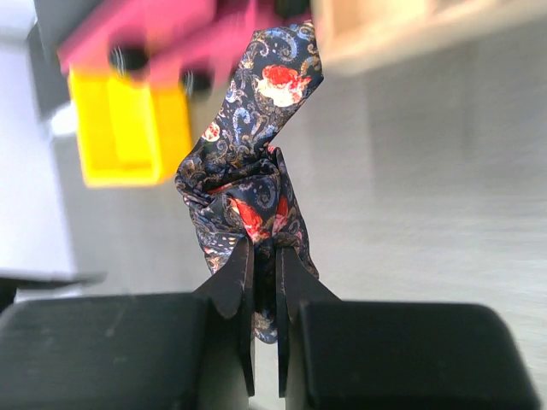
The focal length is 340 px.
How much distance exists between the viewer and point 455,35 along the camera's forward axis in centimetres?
23.4

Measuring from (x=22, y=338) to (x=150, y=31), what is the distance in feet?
0.755

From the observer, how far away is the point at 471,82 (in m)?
0.241

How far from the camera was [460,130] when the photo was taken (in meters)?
0.251

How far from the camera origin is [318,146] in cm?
33.4

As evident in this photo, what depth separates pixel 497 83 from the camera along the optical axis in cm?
23.1

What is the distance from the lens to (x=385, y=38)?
24.1 centimetres

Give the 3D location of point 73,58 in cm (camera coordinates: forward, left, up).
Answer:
(25.0, 15.2, 11.0)

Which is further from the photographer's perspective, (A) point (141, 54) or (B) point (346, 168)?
(B) point (346, 168)

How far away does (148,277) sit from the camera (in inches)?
24.10

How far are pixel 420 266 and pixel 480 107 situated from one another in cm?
13.5

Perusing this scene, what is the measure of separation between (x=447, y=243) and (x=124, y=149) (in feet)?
1.732

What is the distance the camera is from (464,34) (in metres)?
0.234

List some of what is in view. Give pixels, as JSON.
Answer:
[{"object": "bundled tie", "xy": [256, 171]}]

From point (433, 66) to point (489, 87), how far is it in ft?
0.141

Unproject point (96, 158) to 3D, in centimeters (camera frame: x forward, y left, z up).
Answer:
(57.6, 31.0, 8.0)

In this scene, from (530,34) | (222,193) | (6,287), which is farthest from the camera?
(6,287)

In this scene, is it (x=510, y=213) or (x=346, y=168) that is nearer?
(x=510, y=213)
